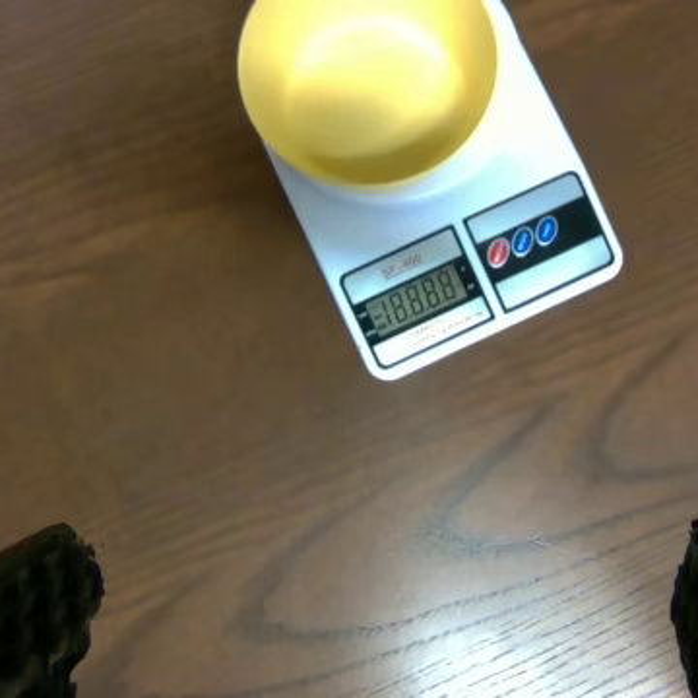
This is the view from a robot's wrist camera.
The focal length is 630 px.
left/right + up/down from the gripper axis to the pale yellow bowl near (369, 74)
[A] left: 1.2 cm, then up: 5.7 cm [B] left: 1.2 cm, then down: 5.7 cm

A

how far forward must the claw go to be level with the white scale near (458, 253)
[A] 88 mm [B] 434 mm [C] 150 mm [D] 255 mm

D

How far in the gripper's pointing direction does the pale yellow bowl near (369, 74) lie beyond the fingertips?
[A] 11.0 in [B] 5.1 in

A

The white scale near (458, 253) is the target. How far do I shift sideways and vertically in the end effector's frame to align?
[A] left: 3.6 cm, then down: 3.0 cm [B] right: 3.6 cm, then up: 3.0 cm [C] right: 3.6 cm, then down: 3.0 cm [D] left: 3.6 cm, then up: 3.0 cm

C

